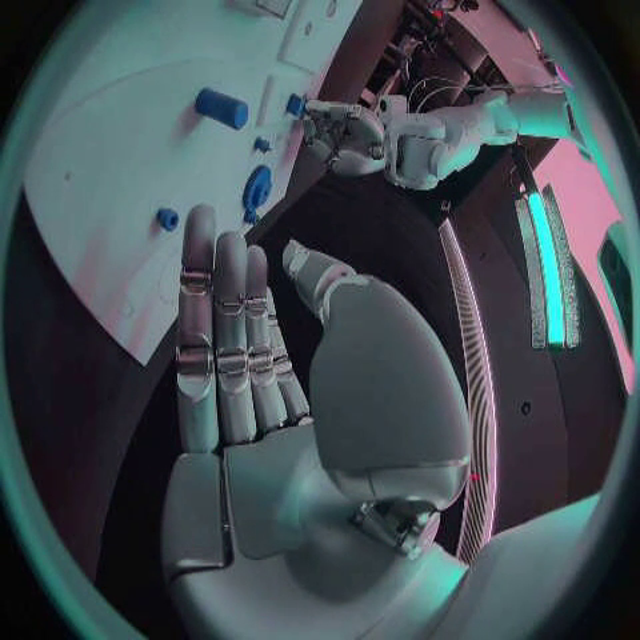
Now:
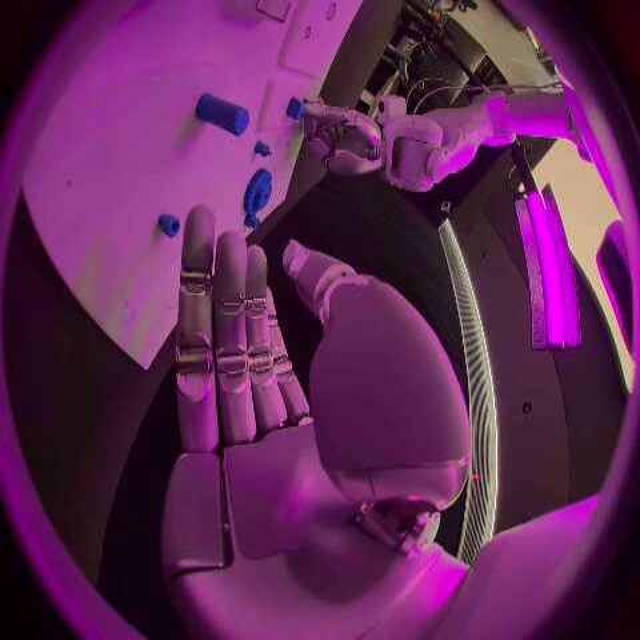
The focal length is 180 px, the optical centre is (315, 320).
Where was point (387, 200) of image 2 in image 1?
[387, 200]
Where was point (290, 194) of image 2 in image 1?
[290, 191]
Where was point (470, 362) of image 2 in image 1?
[469, 362]
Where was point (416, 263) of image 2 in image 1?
[416, 263]
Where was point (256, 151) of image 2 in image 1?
[256, 147]
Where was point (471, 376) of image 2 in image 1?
[470, 377]
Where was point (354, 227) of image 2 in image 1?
[354, 226]
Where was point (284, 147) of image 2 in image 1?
[284, 143]
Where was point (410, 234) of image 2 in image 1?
[410, 233]
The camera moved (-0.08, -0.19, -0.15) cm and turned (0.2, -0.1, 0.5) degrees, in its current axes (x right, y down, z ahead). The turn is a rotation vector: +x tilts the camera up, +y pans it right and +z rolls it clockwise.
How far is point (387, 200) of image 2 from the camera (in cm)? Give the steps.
Same point in image 1: (387, 200)
Lens distortion: too large to triangulate
Depth by eye: about 169.4 cm
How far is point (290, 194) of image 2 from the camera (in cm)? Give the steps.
Same point in image 1: (290, 191)
Lens distortion: too large to triangulate
Depth by eye: about 42.7 cm
